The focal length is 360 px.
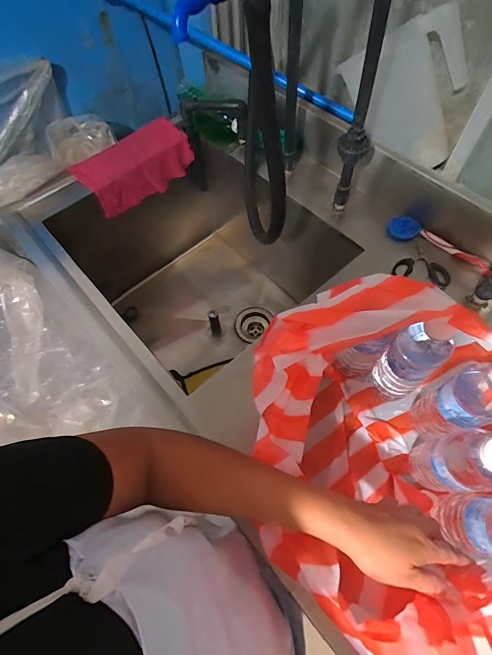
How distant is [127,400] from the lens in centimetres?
62.4

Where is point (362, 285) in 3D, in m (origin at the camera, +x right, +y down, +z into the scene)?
(0.112, -0.041, 0.343)

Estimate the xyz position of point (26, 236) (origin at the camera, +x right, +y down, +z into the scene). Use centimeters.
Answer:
(-49.6, -20.6, 80.3)

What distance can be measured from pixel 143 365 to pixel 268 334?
0.30m

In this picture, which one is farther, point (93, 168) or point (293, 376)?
point (93, 168)

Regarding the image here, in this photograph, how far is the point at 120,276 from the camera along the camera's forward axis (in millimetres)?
1152

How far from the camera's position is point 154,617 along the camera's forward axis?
0.21 meters

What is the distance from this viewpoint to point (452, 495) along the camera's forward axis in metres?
0.47

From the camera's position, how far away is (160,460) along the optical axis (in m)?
0.34

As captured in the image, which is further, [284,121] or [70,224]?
[70,224]

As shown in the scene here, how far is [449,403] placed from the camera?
0.41m

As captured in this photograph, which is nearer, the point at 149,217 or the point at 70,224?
the point at 70,224

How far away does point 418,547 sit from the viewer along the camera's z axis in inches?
13.32

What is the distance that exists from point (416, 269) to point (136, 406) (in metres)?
0.56

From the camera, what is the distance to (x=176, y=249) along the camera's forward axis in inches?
46.44

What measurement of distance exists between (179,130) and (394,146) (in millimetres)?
524

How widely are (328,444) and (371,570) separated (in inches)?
7.60

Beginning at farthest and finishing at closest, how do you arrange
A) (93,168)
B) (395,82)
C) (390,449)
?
1. (93,168)
2. (395,82)
3. (390,449)

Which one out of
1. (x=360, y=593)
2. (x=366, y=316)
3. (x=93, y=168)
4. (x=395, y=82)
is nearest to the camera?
(x=366, y=316)

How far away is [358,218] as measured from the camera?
736 millimetres

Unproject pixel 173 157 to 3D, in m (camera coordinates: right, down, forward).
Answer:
(-0.183, -0.432, 0.902)

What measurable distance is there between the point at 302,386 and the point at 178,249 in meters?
0.90

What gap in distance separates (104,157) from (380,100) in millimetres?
618
